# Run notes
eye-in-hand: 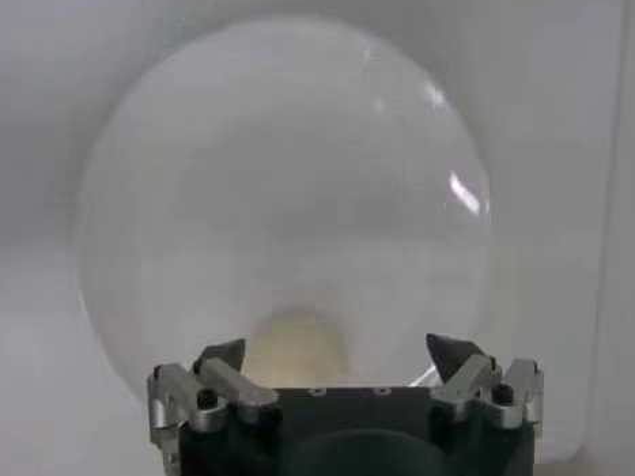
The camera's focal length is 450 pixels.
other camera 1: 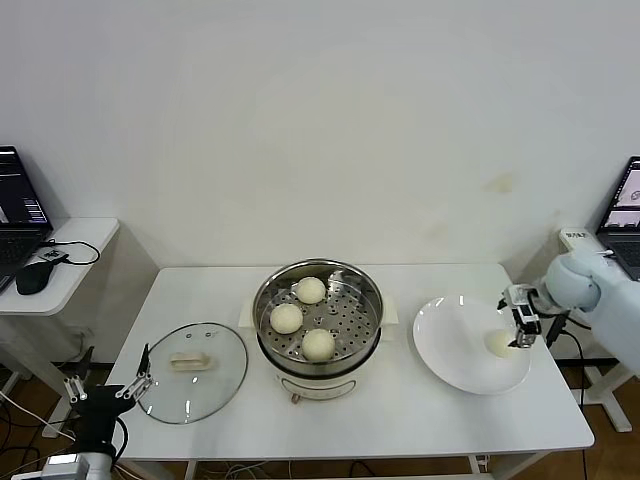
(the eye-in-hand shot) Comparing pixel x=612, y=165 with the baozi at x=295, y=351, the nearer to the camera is the baozi at x=295, y=351.
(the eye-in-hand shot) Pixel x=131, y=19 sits 29.6 cm from the camera.
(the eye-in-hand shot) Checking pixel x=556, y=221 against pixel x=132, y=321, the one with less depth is pixel x=132, y=321.
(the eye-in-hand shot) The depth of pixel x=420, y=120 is 34.7 cm.
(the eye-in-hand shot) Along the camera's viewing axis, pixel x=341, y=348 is 36.0 cm out.
